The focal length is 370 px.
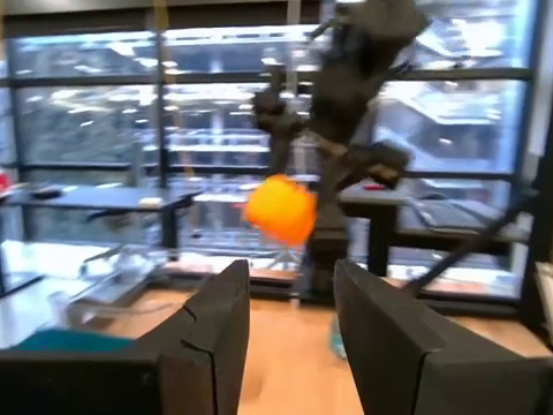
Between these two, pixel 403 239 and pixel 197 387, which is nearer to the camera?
pixel 197 387

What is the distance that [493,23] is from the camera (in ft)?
7.72

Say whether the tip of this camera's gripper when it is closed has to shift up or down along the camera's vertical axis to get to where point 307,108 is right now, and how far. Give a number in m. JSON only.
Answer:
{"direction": "up", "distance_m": 0.134}

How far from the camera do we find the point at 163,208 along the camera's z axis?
2.07 metres

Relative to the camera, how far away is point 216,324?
6.7cm

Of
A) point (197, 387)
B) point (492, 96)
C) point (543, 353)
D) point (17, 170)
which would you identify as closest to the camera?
point (197, 387)

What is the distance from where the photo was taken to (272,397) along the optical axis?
0.48 metres

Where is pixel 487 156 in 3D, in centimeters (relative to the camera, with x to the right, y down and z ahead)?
(149.7, -36.5, 273.8)

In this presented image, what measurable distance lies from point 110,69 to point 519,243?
3.23 meters

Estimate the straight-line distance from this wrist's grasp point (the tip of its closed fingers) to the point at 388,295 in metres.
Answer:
0.04

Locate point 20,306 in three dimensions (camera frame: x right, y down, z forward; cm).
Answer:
(-185.4, 71.1, 254.8)

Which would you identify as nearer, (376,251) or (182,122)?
(376,251)

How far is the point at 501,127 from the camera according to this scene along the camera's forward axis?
268.7cm

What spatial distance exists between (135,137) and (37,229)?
1527mm

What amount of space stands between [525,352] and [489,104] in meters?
2.48

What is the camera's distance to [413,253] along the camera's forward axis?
111.2 cm

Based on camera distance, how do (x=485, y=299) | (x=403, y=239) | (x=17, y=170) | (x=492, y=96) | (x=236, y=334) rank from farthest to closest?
(x=17, y=170) → (x=492, y=96) → (x=403, y=239) → (x=485, y=299) → (x=236, y=334)

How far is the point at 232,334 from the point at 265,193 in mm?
378

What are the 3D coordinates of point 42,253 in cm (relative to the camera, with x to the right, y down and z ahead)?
(-241.4, 46.7, 365.5)

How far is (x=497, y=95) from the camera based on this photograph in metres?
2.63

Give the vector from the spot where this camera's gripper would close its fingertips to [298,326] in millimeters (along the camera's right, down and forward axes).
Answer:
(36, 195, 563)

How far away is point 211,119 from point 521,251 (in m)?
2.67

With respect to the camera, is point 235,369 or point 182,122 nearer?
point 235,369

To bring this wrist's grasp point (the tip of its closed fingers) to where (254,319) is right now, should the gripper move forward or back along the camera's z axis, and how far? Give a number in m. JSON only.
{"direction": "forward", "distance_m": 0.581}

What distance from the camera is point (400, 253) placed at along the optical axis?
3.651 ft

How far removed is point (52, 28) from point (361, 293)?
345.2 cm

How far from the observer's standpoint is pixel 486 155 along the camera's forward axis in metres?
2.74
